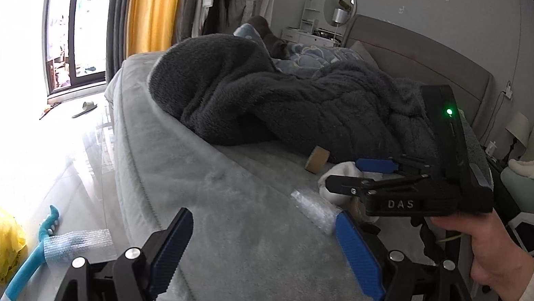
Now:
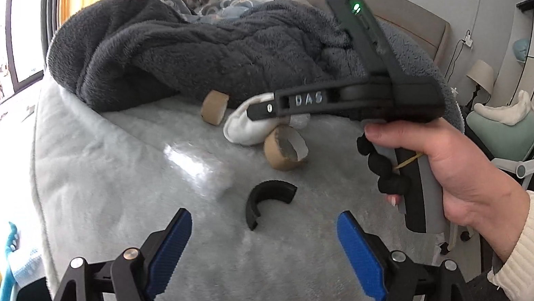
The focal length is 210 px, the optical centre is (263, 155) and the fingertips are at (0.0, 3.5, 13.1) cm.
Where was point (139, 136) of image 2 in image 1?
[256, 175]
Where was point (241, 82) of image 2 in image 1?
[334, 141]
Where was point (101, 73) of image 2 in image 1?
[222, 112]
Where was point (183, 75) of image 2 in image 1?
[294, 130]
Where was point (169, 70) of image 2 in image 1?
[284, 124]
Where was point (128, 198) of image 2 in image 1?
[263, 226]
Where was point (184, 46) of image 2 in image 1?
[296, 105]
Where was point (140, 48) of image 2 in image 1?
[263, 100]
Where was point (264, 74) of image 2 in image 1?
[351, 136]
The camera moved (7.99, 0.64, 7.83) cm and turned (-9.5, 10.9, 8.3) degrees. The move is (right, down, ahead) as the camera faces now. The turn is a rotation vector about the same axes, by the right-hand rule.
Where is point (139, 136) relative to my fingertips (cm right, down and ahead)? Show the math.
Match in image 1: (256, 175)
Lens distortion: too large to triangulate
Depth by eye: about 21.6 cm
Right of the camera: about -14.5 cm
Down from the camera: about -2.3 cm
Offset = (right, down, depth) - fingertips = (-14.5, -2.3, 21.6) - (0.0, 3.5, 13.1) = (-14.5, -5.8, 8.5) cm
Between the fingers? no
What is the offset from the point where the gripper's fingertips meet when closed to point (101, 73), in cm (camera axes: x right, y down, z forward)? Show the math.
Match in image 1: (222, 112)
Lens distortion: too large to triangulate
Depth by eye: about 19.3 cm
Right of the camera: about -20.7 cm
Down from the camera: about -10.5 cm
Offset = (right, down, depth) - fingertips = (-20.7, -10.5, 19.3) - (0.0, 3.5, 13.1) = (-20.7, -14.0, 6.2) cm
Between the fingers? no
